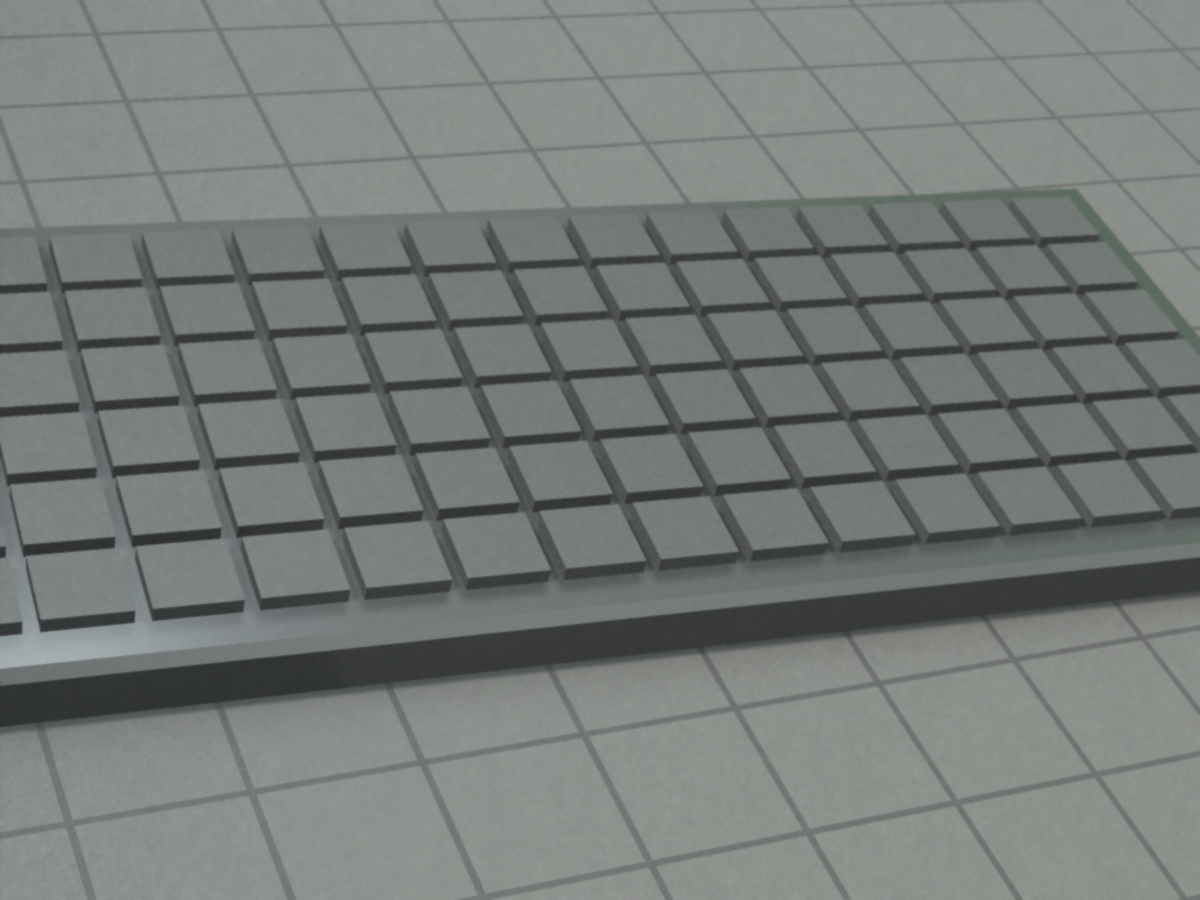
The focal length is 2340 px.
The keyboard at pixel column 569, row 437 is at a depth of 0.46 m.
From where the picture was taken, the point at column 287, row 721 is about 0.41 m away.
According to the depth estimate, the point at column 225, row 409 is 0.45 m from the camera.
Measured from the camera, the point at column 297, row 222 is 0.50 m away.
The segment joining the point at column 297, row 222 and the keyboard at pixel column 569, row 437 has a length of 0.09 m.
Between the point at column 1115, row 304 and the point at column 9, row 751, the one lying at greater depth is the point at column 1115, row 304.
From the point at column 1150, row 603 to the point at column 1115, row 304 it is 0.08 m.
